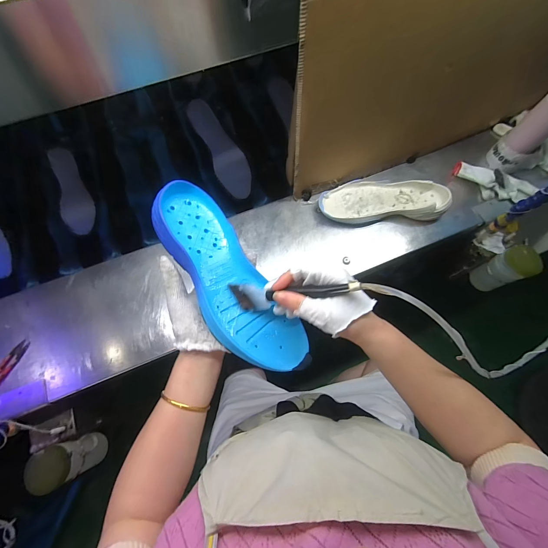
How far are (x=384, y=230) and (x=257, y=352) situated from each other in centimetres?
44.2

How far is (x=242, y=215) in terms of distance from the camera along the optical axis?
64.5 centimetres

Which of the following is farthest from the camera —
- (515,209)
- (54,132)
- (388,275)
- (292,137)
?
(388,275)

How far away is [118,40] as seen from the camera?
50.1 centimetres

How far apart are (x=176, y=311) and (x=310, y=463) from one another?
0.710 feet

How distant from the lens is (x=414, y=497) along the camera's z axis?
8.28 inches

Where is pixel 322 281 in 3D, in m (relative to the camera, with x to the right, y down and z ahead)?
(0.055, 0.008, 0.310)

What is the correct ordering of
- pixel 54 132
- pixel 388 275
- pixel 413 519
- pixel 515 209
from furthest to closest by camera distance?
pixel 388 275, pixel 54 132, pixel 515 209, pixel 413 519

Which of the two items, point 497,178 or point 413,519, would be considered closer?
point 413,519

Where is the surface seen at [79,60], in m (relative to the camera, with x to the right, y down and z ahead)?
(-0.429, -0.472, 0.611)

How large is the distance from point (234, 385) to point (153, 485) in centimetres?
38.8

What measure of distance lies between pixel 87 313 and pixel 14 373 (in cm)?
16.4

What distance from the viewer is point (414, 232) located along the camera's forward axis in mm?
624

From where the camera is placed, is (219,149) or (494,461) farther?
(219,149)

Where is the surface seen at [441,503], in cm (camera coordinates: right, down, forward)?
(12.4, 17.0, 20.5)

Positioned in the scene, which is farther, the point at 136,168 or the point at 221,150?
the point at 136,168

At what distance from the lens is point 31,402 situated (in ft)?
1.695

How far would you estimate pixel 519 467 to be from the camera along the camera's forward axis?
0.256 metres

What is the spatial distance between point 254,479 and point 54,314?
0.552m

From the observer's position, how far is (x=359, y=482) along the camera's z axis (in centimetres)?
22.0

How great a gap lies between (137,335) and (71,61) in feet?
2.017

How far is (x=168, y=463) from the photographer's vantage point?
314 mm

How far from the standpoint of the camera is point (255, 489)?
0.230 meters
